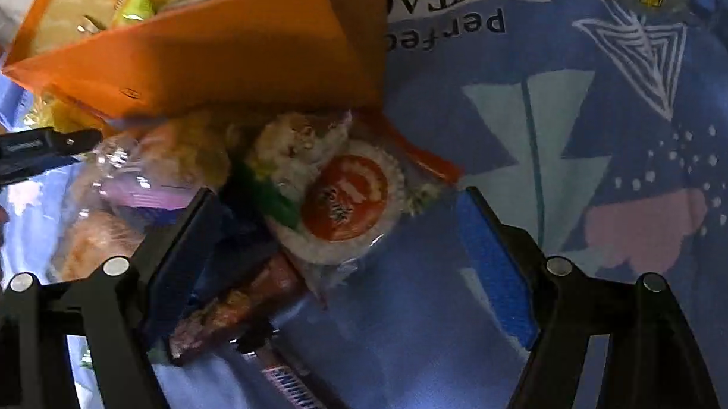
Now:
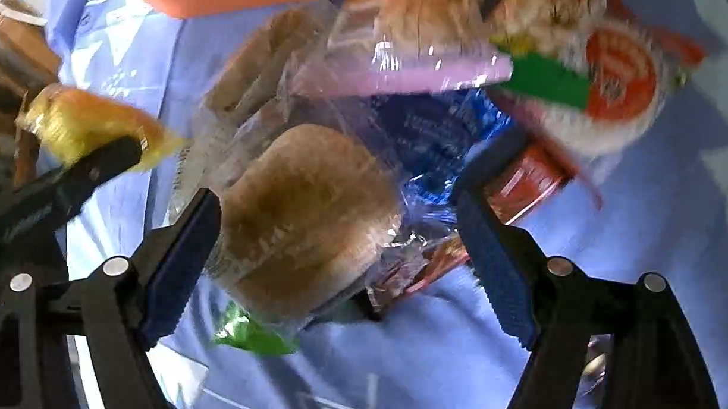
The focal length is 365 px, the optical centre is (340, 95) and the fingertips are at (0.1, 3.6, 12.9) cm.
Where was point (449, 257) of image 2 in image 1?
[216, 326]
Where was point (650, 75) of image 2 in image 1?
[383, 196]
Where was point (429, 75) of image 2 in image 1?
[162, 200]
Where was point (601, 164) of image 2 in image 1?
[332, 271]
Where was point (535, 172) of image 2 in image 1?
[278, 272]
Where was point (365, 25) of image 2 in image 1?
[144, 157]
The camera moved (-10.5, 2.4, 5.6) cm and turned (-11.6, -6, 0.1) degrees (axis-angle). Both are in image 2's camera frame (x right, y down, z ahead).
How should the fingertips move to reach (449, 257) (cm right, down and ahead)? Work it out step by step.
Same point in image 1: (216, 326)
Lens distortion: too large to triangulate
Estimated depth: about 15.4 cm
Right of the camera: about 5.1 cm
Down from the camera: about 7.7 cm
Offset = (right, down, depth) - fingertips = (5.1, 7.7, 15.4) - (0.1, 3.6, 12.9) = (5.0, 4.1, 2.5) cm
Between the fingers? no
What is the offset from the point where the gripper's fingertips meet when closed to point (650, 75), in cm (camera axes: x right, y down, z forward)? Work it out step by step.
Same point in image 1: (383, 196)
Lens distortion: too large to triangulate
Estimated depth: about 12.4 cm
Right of the camera: about 14.6 cm
Down from the camera: about -0.9 cm
Offset = (right, down, depth) - fingertips = (14.6, -0.9, 12.4) - (0.1, 3.6, 12.9) = (14.5, -4.5, -0.5) cm
Between the fingers? no
